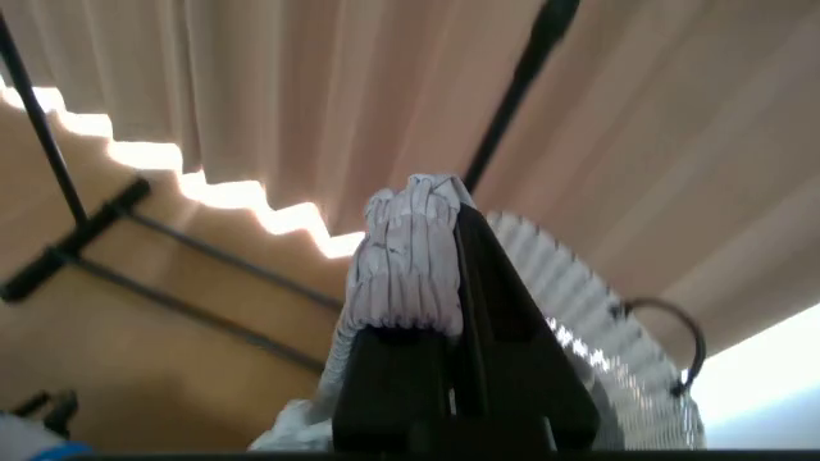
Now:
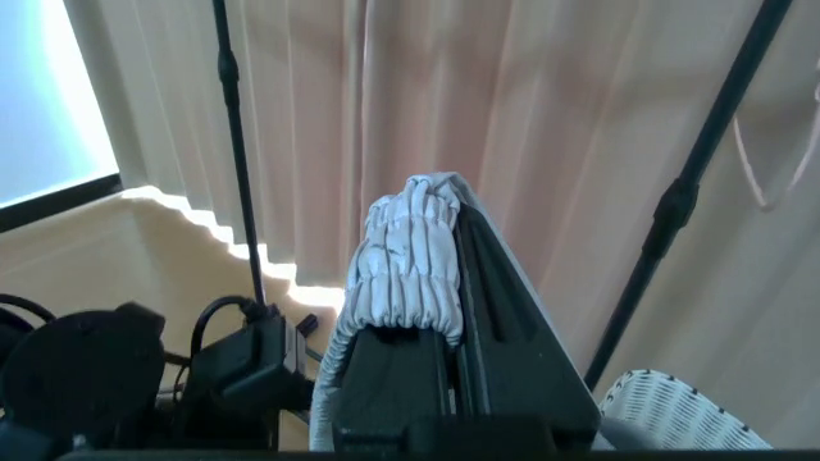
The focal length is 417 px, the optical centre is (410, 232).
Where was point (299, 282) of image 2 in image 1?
[124, 134]
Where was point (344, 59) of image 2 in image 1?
out of view
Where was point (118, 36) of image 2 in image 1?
out of view
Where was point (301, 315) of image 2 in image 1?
[133, 175]
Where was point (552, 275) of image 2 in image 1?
[423, 123]
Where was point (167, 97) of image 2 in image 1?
out of view
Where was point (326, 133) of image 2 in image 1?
out of view
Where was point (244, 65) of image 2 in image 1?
out of view
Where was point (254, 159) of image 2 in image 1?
out of view
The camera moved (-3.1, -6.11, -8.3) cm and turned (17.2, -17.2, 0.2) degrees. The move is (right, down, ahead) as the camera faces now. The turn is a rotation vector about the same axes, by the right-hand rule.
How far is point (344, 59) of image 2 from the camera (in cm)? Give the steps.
Match in image 1: out of view, so can't triangulate
Depth by eye ≈ 86.0 cm
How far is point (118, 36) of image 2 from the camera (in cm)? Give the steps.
Match in image 1: out of view, so can't triangulate
Depth by eye ≈ 122.4 cm
